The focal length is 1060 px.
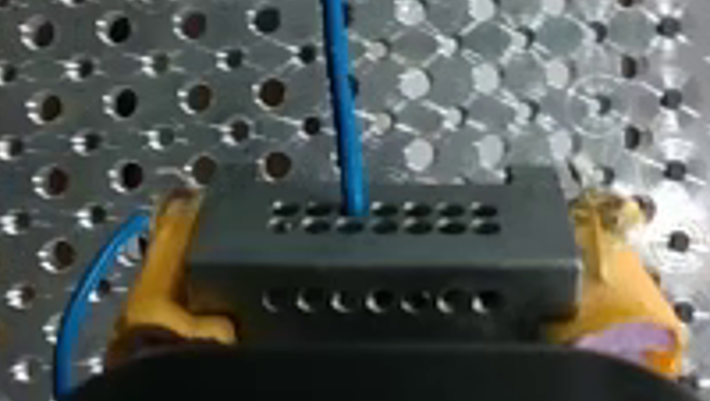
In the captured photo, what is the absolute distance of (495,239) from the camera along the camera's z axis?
118 millimetres

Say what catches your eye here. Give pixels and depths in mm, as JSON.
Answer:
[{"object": "dark connector", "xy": [374, 239], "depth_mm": 119}]

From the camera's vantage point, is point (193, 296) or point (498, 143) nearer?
point (193, 296)

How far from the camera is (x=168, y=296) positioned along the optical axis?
0.394 feet

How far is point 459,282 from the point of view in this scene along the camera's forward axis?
11.6 cm

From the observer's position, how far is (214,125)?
0.955 ft

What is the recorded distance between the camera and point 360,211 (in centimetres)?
12.4

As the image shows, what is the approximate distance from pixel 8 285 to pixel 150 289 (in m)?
0.19

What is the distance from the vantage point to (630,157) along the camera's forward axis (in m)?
0.30

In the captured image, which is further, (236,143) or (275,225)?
(236,143)

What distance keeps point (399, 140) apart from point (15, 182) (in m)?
0.10

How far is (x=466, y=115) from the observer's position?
294 mm

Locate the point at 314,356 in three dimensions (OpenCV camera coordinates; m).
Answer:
(-0.003, 0.013, 0.087)

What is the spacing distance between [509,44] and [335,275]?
190mm

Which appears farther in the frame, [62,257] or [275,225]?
[62,257]

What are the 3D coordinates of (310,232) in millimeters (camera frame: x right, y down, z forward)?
(-5, 4, 122)

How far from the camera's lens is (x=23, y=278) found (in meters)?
0.29

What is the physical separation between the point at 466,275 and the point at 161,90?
0.625 feet
